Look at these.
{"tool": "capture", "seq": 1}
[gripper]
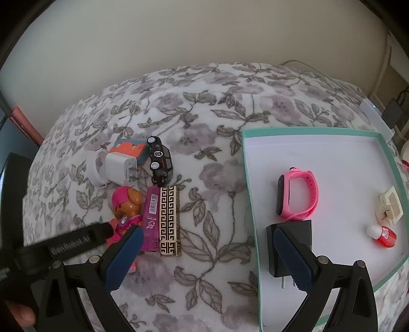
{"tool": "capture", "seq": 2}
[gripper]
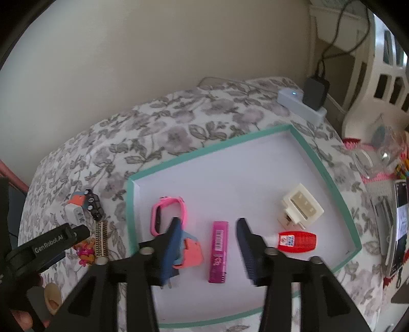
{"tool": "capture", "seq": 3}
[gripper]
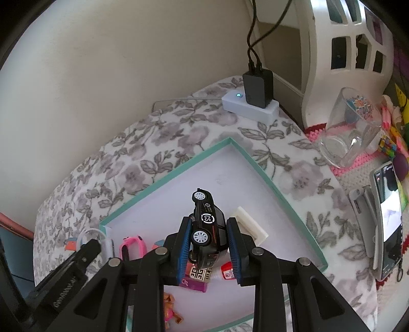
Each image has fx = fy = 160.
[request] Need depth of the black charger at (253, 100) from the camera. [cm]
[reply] 24.8 cm, roughly.
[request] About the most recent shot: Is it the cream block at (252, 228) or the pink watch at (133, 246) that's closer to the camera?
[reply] The cream block, I think.
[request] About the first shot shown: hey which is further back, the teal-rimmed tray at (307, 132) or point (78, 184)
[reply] The farther one is point (78, 184).
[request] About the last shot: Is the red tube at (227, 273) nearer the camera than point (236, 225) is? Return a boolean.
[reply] false
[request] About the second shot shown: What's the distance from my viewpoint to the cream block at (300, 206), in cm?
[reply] The camera is 17.1 cm from the cream block at (300, 206).
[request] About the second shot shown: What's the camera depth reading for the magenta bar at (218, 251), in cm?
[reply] The magenta bar at (218, 251) sits about 17.6 cm away.
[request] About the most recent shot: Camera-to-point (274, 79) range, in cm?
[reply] The depth is 34.2 cm.
